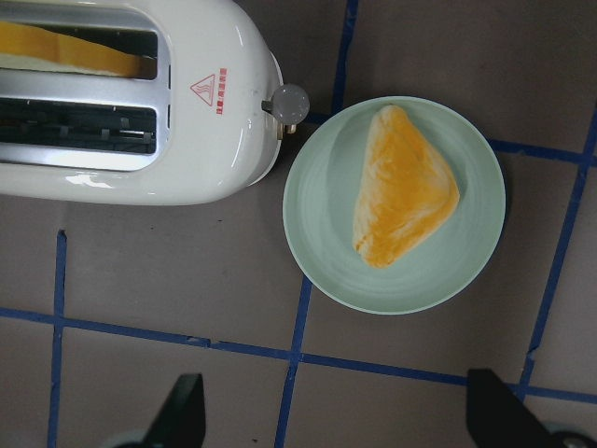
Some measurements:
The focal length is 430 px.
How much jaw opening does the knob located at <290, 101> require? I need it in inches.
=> That'd be about 0.9 inches.
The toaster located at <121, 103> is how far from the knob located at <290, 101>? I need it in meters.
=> It's about 0.098 meters.
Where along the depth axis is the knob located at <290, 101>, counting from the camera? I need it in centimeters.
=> About 26.0 centimeters from the camera.
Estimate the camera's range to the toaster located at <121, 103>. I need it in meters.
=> Looks like 0.251 meters.
